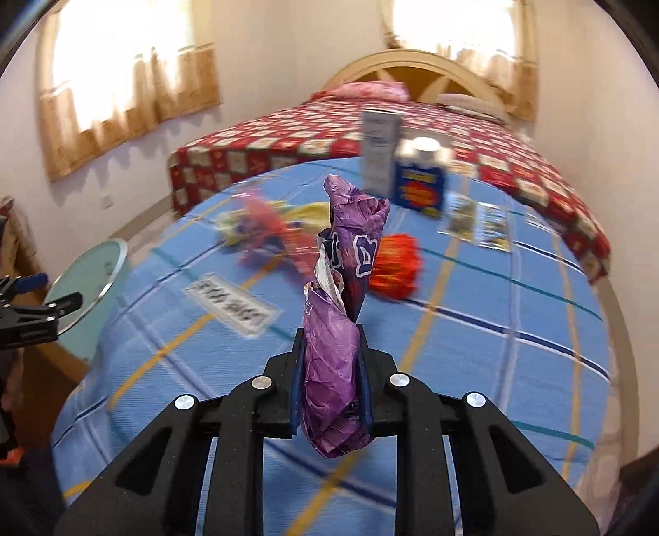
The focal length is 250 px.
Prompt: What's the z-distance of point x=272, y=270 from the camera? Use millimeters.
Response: 250 millimeters.

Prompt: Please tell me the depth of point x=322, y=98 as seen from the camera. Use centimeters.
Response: 183 centimeters.

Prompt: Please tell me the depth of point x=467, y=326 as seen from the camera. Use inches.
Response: 7 inches.

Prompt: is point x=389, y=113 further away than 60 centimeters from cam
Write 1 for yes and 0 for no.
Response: 0

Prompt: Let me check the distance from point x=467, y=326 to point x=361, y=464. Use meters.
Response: 0.14 meters.

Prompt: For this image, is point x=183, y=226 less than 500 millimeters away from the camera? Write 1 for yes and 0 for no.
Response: 1

